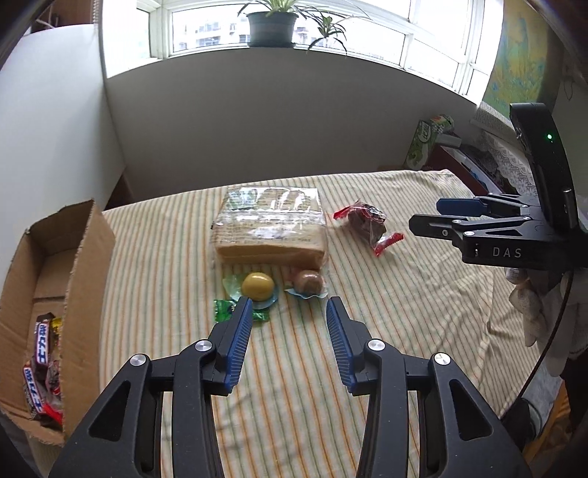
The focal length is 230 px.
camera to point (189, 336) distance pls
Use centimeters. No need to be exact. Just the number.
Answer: 17
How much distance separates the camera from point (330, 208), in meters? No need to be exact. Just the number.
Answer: 0.29
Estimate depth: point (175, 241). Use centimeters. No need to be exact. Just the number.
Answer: 23
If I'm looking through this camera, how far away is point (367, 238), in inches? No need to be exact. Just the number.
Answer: 10
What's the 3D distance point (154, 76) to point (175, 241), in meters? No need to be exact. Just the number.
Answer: 0.54
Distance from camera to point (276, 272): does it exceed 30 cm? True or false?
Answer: False
